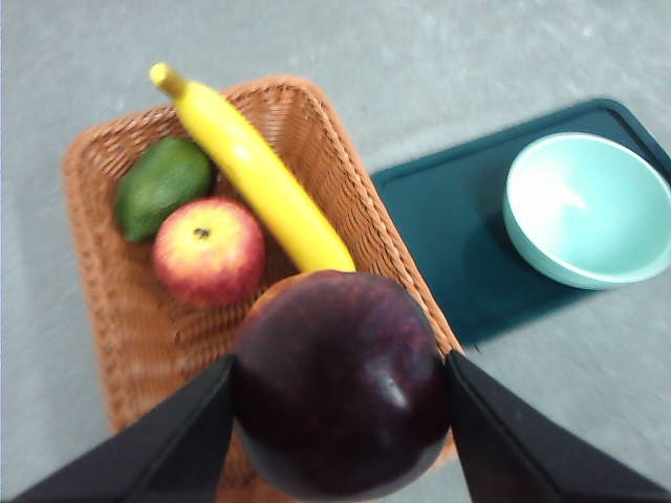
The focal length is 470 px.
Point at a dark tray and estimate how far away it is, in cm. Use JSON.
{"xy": [451, 241], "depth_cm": 38.7}
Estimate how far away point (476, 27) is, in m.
0.50
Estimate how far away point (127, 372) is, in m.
0.27
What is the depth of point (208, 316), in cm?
33.9
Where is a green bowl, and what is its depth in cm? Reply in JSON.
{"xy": [587, 210], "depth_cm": 40.0}
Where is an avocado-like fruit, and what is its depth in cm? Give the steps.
Pixel: (163, 188)
Edges: (118, 218), (202, 151)
Apparent size = sqrt((202 - 118)^2 + (218 - 151)^2) = 107 px
Actual size: about 7.4 cm
Distance = focal length * actual size / apparent size = 470 * 7.4 / 107 = 32.5 cm
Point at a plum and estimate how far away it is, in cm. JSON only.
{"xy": [341, 396], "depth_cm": 9.7}
